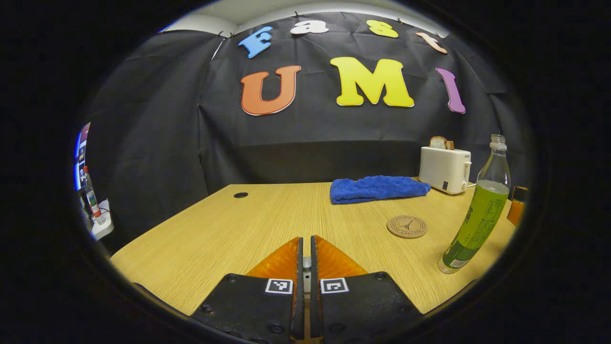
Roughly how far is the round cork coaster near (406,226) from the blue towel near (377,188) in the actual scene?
It's about 18.9cm.
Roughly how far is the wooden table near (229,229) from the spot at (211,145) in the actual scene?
It's about 60.3cm.
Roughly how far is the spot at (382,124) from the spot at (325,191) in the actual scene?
It's about 37.5cm.
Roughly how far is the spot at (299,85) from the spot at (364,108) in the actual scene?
It's about 31.2cm.
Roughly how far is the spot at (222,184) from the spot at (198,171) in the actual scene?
It's about 16.2cm.
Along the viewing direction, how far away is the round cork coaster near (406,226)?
Approximately 23.5cm.
